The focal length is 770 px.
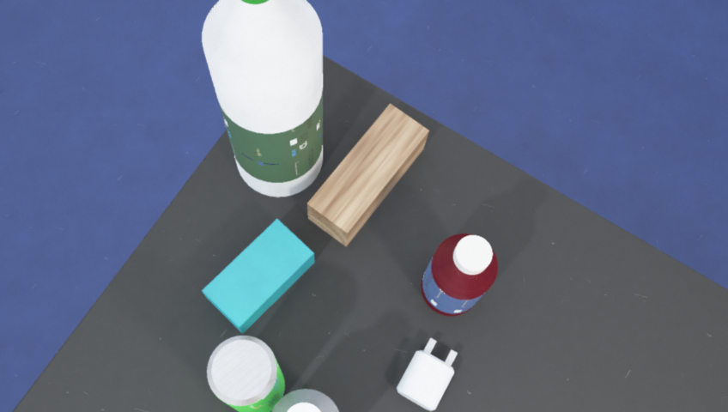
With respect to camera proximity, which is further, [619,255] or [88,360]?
[619,255]

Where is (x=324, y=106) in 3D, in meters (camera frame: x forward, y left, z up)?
(0.805, 0.041, 0.104)

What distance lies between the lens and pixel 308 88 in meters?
0.584

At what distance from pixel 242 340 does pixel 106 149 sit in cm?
112.5

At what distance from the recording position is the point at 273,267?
710 mm

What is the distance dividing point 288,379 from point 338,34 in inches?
44.89

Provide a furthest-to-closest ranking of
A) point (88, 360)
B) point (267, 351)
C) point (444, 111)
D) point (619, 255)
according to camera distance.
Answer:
point (444, 111) → point (619, 255) → point (88, 360) → point (267, 351)

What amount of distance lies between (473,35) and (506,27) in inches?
3.18

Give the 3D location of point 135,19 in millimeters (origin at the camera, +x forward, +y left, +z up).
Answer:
(1703, 507, 414)

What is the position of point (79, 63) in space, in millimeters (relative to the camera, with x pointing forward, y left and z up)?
(1661, 615, 307)

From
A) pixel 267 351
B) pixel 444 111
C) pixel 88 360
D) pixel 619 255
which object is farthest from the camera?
pixel 444 111

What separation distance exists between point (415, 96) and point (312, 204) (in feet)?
3.271

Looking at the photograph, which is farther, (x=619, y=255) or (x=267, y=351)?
(x=619, y=255)

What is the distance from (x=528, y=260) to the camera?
2.500ft

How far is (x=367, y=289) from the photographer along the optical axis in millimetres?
744

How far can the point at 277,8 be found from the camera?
0.514m

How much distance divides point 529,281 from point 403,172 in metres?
0.164

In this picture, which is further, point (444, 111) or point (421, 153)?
point (444, 111)

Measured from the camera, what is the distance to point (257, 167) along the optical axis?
70.3cm

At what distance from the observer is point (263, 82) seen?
547 mm

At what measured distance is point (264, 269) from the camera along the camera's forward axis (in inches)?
27.91

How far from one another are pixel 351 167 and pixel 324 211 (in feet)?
0.167

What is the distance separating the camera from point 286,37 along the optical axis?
1.739 feet
